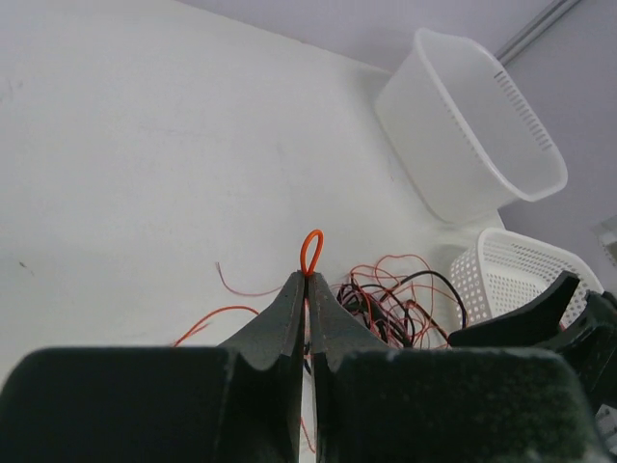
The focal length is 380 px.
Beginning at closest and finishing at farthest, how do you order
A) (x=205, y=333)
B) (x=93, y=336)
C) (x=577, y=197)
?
(x=93, y=336) → (x=205, y=333) → (x=577, y=197)

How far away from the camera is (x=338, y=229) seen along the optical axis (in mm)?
545

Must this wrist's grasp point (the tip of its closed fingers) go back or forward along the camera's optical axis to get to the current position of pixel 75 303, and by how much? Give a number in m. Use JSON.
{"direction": "forward", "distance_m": 0.191}

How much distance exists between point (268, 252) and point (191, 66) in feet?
0.967

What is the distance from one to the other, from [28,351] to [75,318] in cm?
4.1

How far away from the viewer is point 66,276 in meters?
0.346

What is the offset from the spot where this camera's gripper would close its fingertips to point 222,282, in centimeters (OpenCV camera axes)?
(-9.7, 3.2, 27.2)

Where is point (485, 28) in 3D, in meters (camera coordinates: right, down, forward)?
(0.361, -0.432, 0.773)

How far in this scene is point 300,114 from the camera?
1.996 feet

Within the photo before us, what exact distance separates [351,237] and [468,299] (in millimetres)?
197

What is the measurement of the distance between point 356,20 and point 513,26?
36.0 centimetres

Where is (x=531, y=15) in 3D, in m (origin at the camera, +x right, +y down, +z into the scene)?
(0.457, -0.457, 0.772)

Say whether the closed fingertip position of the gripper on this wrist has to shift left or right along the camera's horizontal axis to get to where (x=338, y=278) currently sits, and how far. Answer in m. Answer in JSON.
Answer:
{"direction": "right", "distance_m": 0.039}

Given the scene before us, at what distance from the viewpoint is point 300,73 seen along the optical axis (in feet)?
2.147

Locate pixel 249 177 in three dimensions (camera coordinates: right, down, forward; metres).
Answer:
(-0.081, -0.080, 0.503)

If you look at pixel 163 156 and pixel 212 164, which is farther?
pixel 212 164

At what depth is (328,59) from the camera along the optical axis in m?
0.717

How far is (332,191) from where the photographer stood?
1.870ft

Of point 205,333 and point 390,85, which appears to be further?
point 390,85

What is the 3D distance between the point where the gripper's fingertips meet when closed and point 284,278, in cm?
31.8

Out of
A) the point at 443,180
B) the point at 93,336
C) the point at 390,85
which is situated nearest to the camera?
the point at 93,336

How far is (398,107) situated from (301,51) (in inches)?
8.07

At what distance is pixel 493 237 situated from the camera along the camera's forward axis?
0.606 metres

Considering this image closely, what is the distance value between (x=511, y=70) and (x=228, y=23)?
0.634 metres

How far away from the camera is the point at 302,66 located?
26.27 inches

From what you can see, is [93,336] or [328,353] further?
[93,336]

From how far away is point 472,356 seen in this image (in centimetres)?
3.3
